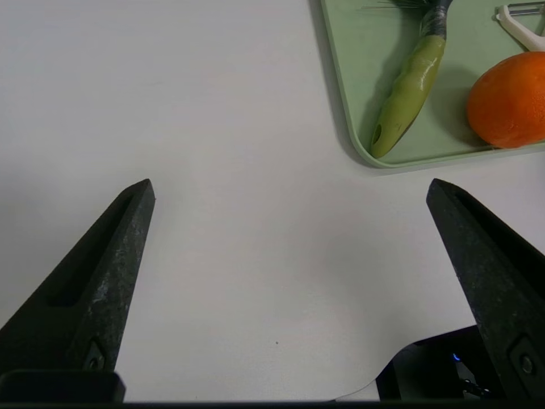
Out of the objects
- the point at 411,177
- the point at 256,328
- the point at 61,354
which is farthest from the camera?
the point at 411,177

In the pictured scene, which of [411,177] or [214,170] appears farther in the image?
[411,177]

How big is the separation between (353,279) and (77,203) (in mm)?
217

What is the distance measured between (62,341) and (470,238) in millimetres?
101

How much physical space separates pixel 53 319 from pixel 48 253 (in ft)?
0.683

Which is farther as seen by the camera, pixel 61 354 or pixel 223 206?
pixel 223 206

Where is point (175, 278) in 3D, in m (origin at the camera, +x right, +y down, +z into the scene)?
(-0.071, 0.054, 0.264)

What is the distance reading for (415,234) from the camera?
0.316 m

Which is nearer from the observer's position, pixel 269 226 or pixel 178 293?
pixel 178 293

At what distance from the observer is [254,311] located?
275 mm

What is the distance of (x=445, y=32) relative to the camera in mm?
313

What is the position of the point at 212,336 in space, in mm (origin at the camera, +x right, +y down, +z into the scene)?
(-44, 96, 265)

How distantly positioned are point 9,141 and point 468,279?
288 millimetres

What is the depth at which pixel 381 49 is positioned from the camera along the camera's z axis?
33.0cm

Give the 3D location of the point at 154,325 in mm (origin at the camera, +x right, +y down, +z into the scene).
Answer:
(-84, 86, 257)

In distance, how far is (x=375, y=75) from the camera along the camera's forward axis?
324 mm

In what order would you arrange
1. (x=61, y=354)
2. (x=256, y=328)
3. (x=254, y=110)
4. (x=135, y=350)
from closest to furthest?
(x=61, y=354) → (x=135, y=350) → (x=256, y=328) → (x=254, y=110)

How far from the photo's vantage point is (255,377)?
26.8 centimetres

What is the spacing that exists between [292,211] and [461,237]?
0.189 meters

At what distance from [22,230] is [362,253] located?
0.829 ft

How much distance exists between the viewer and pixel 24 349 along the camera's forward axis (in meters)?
0.065

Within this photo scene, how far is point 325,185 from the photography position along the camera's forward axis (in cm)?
30.1

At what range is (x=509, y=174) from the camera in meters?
0.347
